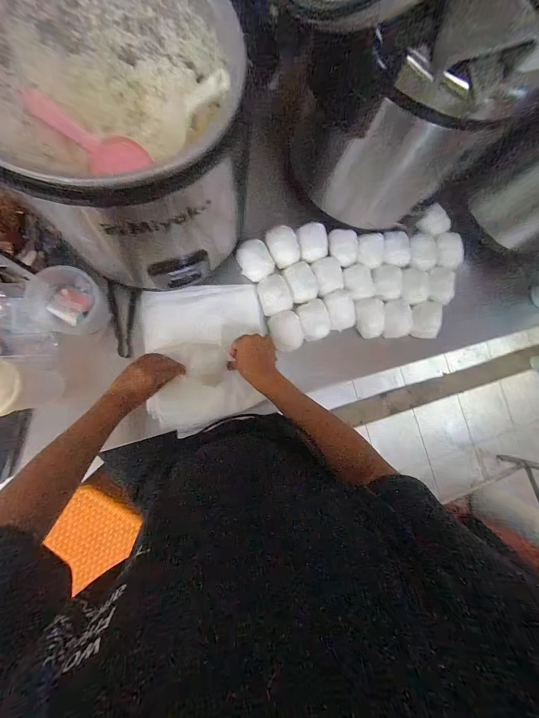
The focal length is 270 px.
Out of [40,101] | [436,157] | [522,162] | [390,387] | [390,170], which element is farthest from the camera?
[390,387]

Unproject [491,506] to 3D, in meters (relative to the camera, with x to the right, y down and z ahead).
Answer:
(1.114, 0.740, 1.364)

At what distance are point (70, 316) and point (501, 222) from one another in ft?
3.604

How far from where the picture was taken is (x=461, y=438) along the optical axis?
148.4cm

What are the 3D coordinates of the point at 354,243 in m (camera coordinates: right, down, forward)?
(0.204, -0.275, 0.651)

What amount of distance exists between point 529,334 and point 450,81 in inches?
70.01

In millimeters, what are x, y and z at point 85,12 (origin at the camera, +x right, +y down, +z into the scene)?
(-263, -496, 389)

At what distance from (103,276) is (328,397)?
1082 mm

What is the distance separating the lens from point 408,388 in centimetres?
147.7

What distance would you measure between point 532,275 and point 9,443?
1.277 metres

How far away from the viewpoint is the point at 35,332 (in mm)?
532

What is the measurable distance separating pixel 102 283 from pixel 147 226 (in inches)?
10.61

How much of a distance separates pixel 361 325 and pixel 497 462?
135.3 cm

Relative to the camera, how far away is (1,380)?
421 mm

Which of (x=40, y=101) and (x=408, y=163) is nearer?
(x=40, y=101)

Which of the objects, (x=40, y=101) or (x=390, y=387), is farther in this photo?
(x=390, y=387)

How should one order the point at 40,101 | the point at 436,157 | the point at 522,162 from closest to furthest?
the point at 40,101 → the point at 436,157 → the point at 522,162

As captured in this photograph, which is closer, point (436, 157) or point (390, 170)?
point (436, 157)

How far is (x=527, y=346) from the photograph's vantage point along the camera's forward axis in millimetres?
1594

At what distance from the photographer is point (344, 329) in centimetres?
64.8

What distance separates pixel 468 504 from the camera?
4.591 ft

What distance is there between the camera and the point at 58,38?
1.307ft

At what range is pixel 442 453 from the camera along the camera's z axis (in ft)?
4.855
